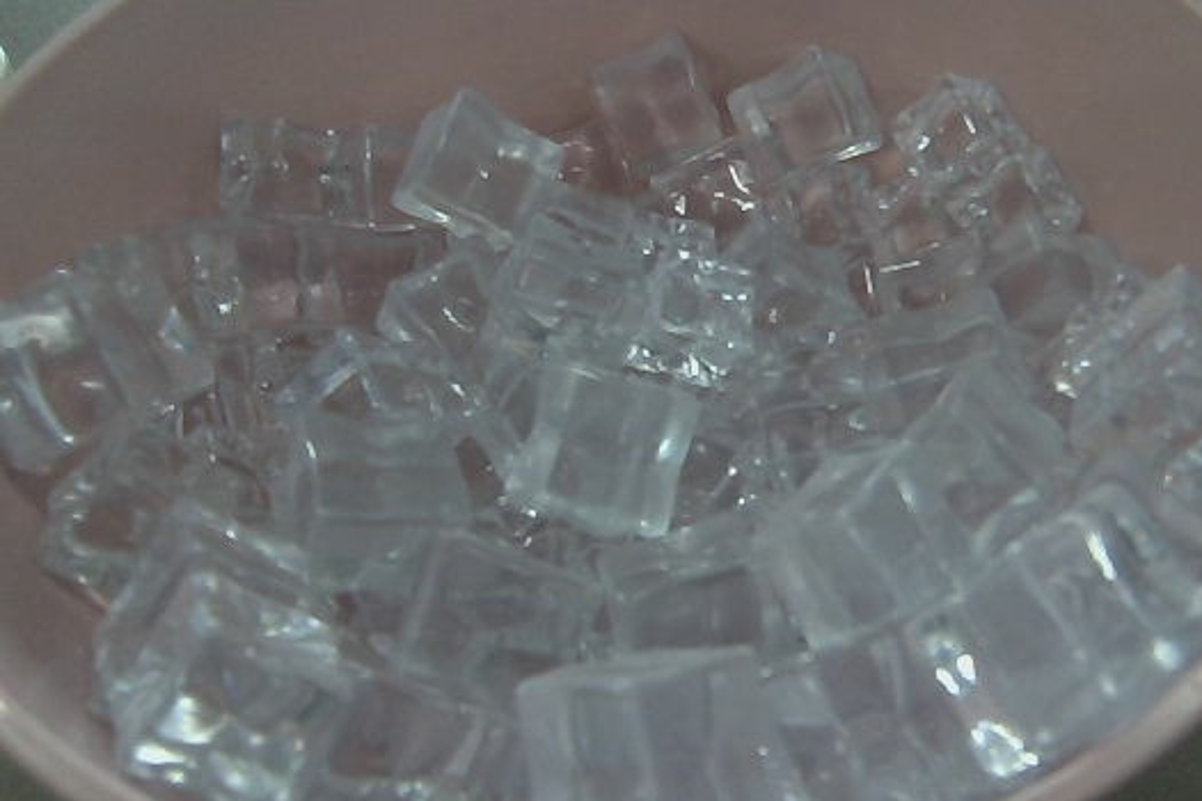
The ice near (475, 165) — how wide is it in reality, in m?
Something like 0.024 m.
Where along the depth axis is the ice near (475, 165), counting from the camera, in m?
I'd estimate 0.207 m.
